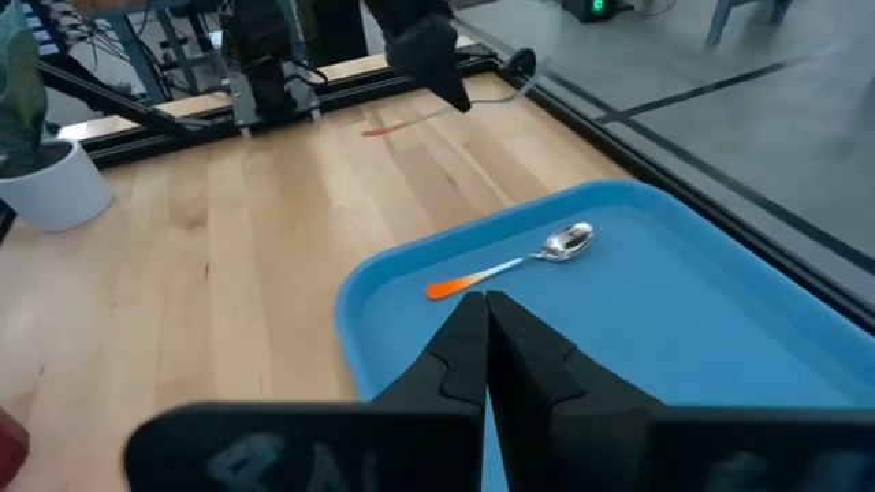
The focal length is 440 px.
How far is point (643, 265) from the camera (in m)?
0.42
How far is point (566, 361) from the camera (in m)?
0.07
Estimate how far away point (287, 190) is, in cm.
55.8
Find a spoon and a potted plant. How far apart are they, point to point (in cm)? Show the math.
Spoon: pixel (569, 239), depth ≈ 42.5 cm
Potted plant: pixel (56, 192), depth ≈ 50.7 cm
Offset across the image ≈ 56.9 cm
Depth offset = 50.7 - 42.5 = 8.2 cm
Straight-line distance = sqrt(offset across the image^2 + depth offset^2) = sqrt(56.9^2 + 8.2^2) = 57.5 cm
